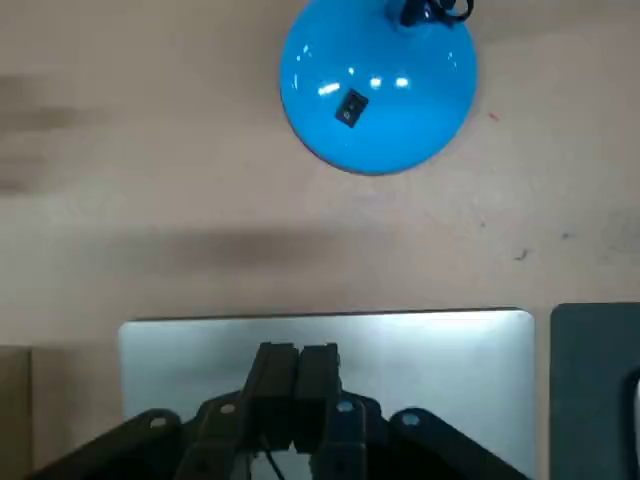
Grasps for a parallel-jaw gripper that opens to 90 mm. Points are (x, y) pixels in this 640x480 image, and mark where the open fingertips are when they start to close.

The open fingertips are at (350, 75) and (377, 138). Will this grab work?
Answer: Yes

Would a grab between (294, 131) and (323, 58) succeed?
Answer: No

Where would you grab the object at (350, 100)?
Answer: [[327, 100], [372, 129]]

